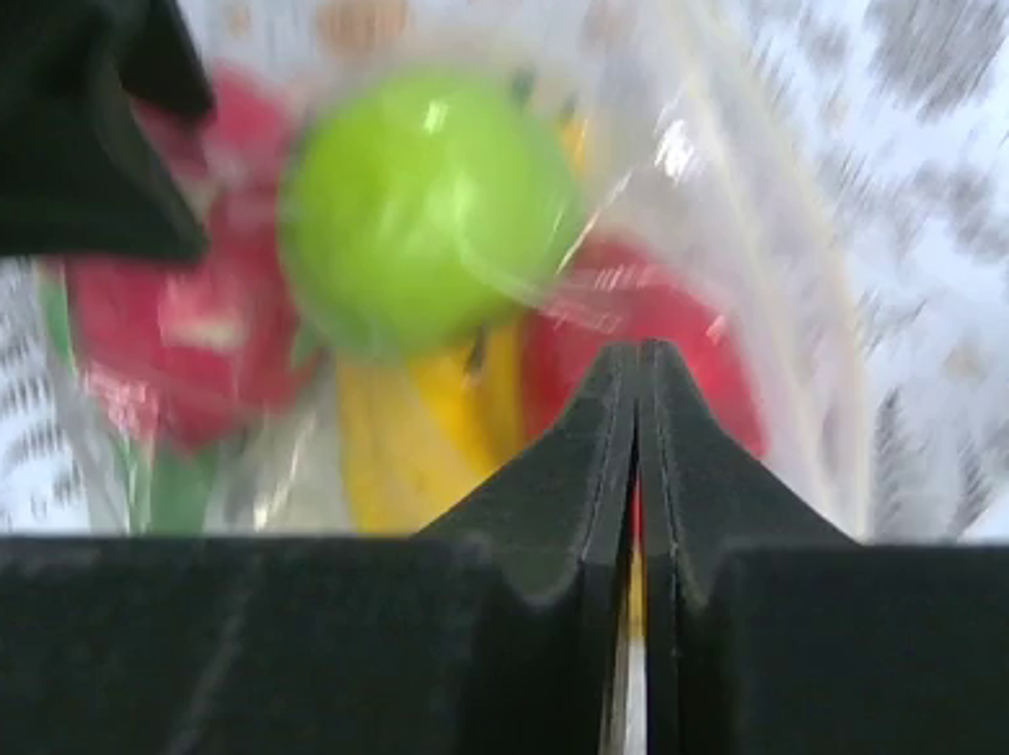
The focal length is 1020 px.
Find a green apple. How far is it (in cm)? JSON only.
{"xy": [430, 208], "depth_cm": 24.4}
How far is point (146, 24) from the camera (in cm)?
27.0
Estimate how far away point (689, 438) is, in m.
0.102
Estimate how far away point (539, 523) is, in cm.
8.2
